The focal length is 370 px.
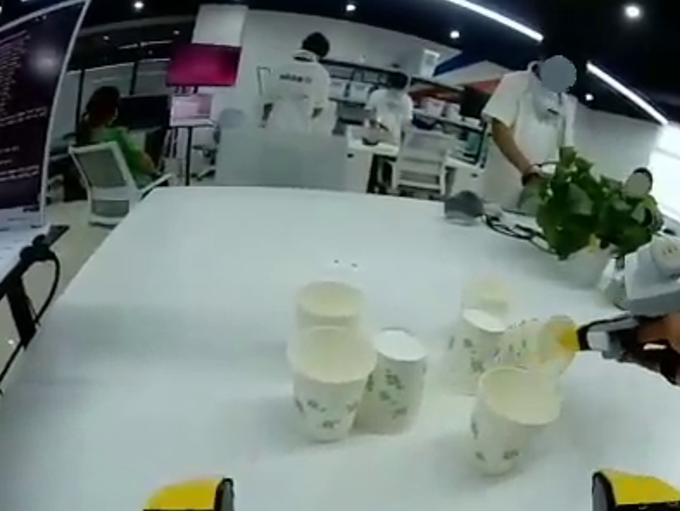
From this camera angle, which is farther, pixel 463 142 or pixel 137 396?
pixel 463 142

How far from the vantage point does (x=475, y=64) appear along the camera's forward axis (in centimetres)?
496.6

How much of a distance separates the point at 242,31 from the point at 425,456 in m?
4.95

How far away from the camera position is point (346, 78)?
4466 mm

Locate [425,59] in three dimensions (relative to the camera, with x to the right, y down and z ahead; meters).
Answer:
(1.085, -2.913, 4.709)

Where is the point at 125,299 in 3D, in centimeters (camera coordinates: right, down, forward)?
(-32.7, 5.1, 47.9)

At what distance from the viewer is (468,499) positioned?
243 mm

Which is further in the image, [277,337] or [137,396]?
[277,337]

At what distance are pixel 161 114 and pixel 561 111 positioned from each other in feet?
13.18

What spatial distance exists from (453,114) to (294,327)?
200.94 inches

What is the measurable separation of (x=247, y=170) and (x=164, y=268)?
0.64 meters

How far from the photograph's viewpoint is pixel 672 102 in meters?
3.34

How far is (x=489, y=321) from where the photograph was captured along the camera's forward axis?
1.229ft

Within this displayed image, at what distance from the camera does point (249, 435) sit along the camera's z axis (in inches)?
11.68

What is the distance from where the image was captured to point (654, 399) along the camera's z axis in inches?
14.28

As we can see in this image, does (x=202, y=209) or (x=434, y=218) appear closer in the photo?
(x=202, y=209)

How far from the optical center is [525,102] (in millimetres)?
1455
